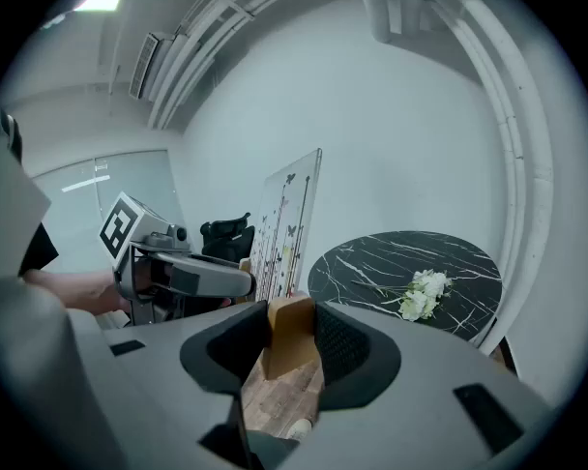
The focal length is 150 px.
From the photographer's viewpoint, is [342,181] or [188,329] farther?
[342,181]

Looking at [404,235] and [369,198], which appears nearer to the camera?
[404,235]

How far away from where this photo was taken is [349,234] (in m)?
1.007

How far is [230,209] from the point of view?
157.8cm

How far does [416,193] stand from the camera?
705 mm

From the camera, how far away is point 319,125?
2.822 feet

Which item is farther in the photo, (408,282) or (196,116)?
(196,116)

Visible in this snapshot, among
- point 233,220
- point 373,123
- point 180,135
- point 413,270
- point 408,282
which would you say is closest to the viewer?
point 408,282

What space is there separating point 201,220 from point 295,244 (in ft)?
7.622

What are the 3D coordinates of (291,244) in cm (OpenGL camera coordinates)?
(-0.2, -0.7, -10.7)

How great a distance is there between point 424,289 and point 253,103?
1692mm

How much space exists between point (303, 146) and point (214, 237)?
954 mm

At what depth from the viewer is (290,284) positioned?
0.336 feet

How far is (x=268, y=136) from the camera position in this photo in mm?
1084

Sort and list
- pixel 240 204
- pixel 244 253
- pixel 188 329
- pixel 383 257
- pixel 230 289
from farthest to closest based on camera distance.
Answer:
1. pixel 240 204
2. pixel 244 253
3. pixel 383 257
4. pixel 230 289
5. pixel 188 329

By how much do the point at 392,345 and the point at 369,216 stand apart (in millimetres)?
981

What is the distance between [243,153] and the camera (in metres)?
1.263

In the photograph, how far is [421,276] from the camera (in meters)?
0.351

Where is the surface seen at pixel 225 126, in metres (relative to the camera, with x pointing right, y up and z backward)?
(-0.738, 1.182, -1.279)

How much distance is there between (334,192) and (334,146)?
31.5cm

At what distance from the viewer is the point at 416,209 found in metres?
0.730

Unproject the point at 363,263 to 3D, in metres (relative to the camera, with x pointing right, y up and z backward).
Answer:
(0.314, -0.130, -0.623)
